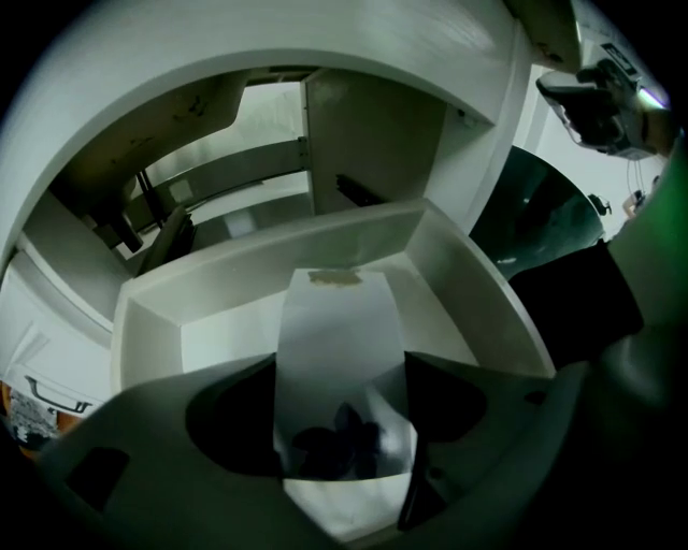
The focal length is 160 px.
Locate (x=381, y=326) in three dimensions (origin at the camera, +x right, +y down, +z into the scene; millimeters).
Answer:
(23, 31, 94)

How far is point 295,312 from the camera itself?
0.095 m

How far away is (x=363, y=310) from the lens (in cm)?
9.8

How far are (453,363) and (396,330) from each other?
3.7 cm

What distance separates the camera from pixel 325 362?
80 mm

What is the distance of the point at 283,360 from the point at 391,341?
0.062 m

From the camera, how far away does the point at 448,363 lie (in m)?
0.062

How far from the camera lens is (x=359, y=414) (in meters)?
0.066

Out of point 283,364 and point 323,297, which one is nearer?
point 283,364

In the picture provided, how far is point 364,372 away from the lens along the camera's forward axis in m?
0.078

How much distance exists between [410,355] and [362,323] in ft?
0.108

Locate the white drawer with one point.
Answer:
(477, 297)

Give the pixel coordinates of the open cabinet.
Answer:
[248,161]

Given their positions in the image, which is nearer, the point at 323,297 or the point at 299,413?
the point at 299,413

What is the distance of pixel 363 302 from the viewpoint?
100mm

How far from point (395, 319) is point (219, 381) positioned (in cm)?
9.6

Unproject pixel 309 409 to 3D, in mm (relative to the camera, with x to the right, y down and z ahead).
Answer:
(-17, 68, 67)

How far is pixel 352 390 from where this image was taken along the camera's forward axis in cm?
7.3
